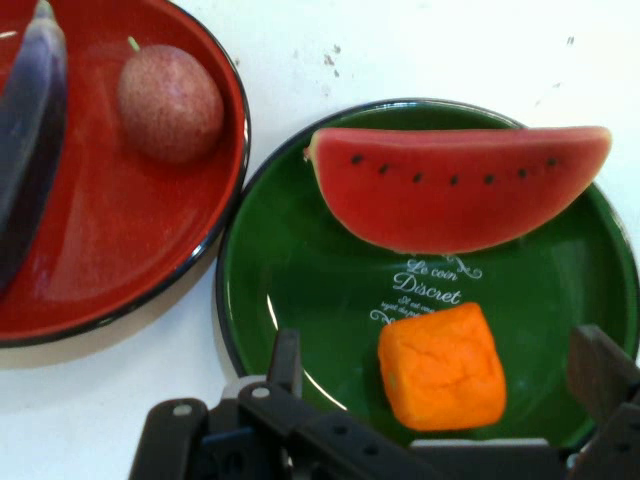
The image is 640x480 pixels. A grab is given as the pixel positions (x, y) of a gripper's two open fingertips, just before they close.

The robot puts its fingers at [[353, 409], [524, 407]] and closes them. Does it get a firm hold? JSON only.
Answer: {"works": true}

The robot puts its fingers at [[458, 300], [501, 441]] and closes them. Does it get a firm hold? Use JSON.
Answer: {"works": true}

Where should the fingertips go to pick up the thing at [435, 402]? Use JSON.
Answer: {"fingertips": [[361, 382], [505, 365]]}

